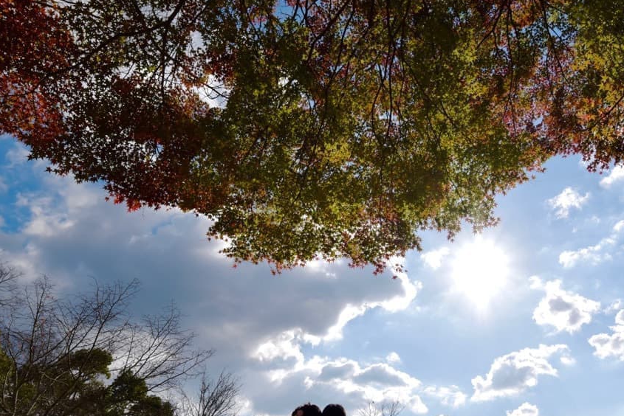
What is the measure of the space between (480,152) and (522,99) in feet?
4.87

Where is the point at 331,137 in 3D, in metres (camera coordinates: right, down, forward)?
(0.32, -1.12, 6.94)

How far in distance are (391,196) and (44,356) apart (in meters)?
9.82

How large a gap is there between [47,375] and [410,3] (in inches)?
459

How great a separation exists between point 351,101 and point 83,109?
13.6ft

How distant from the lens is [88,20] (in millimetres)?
6719

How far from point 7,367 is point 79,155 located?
36.8 feet

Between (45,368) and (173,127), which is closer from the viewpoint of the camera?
(173,127)

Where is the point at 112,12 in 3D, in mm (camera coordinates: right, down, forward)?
(-3000, -2956, 6824)

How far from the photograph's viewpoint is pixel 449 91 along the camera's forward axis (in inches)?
262

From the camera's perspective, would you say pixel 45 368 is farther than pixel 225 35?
Yes

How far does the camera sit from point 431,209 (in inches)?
288

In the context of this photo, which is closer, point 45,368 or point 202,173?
point 202,173

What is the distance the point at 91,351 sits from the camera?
11.3 m

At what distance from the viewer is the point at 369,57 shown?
7.04m

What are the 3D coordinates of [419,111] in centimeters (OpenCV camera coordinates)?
(176, -157, 699)

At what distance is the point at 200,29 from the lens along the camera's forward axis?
22.2ft

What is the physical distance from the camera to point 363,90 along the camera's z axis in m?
7.27

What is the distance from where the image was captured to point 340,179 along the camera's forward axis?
7277 millimetres

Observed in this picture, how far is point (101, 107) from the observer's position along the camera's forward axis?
6895mm

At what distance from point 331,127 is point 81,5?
410 cm
